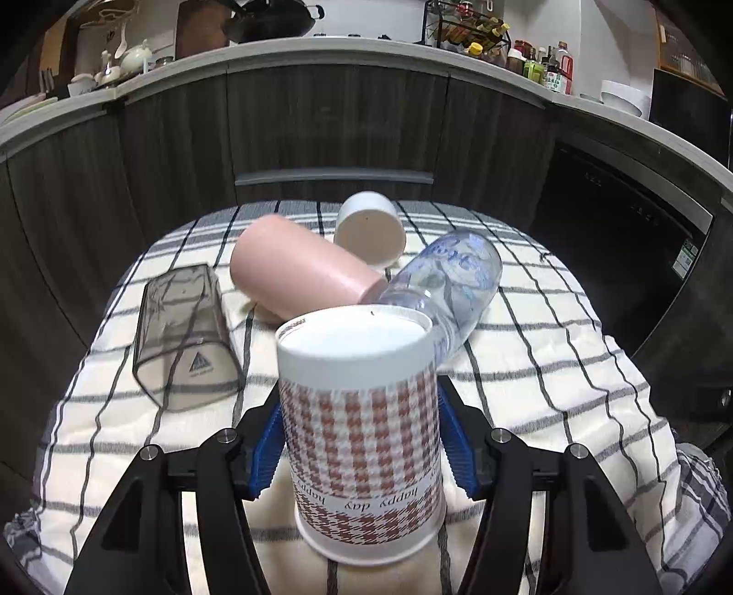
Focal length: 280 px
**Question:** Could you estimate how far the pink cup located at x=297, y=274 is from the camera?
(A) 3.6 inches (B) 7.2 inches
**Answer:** (B)

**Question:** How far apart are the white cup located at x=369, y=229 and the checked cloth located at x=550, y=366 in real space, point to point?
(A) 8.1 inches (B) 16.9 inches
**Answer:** (A)

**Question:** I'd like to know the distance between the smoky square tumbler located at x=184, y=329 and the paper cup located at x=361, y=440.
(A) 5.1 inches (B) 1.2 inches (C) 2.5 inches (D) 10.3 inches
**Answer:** (A)

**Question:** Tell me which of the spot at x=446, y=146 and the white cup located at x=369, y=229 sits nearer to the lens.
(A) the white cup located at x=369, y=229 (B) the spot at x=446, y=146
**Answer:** (A)

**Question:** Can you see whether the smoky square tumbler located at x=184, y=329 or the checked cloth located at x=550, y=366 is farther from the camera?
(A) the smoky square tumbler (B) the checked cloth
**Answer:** (B)

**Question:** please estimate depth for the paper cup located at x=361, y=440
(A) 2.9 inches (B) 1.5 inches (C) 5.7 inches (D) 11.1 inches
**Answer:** (A)

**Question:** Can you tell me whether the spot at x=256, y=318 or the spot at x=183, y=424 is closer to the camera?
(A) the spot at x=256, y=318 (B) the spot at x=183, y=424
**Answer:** (B)

